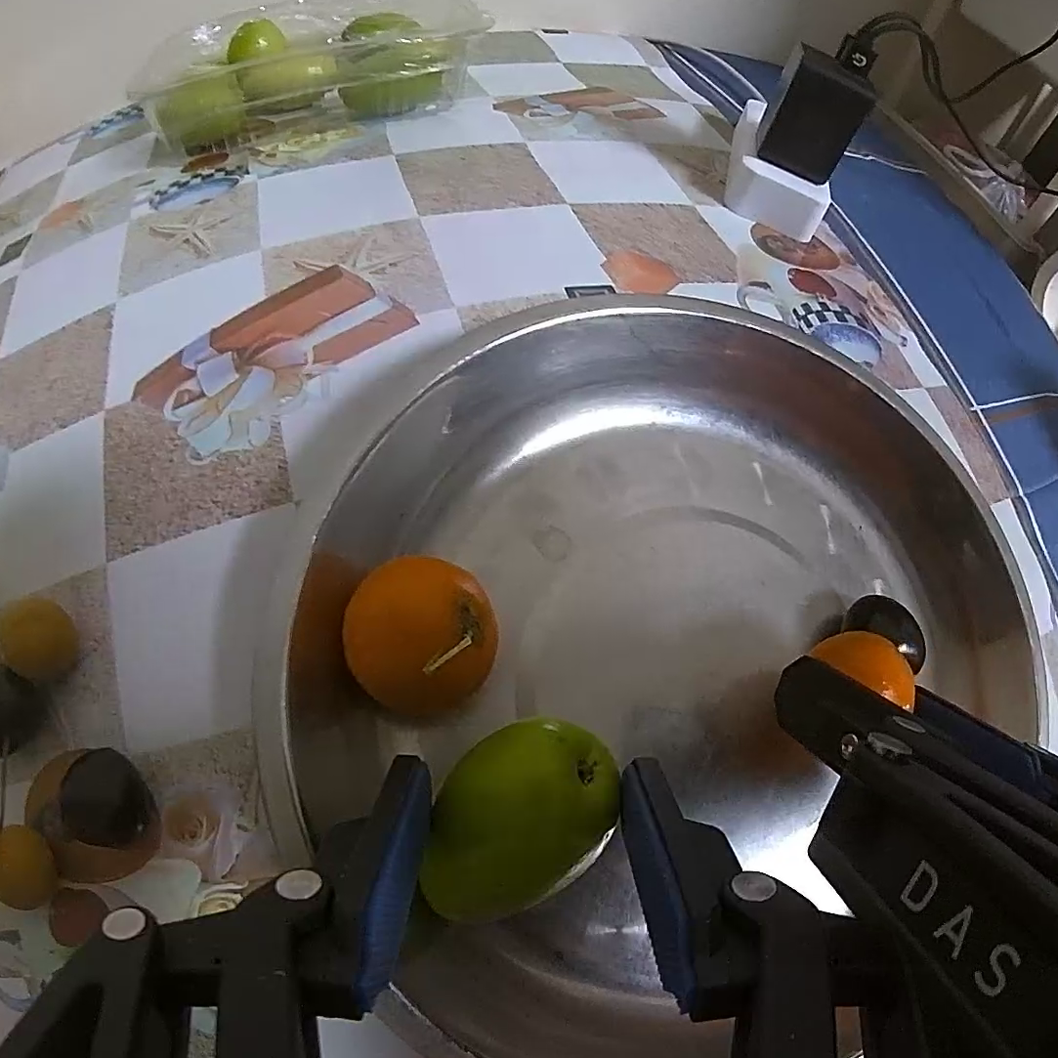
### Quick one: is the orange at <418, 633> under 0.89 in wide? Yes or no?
no

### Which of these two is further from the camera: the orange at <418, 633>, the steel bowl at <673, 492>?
the steel bowl

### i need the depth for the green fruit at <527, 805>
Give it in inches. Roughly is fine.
4 in

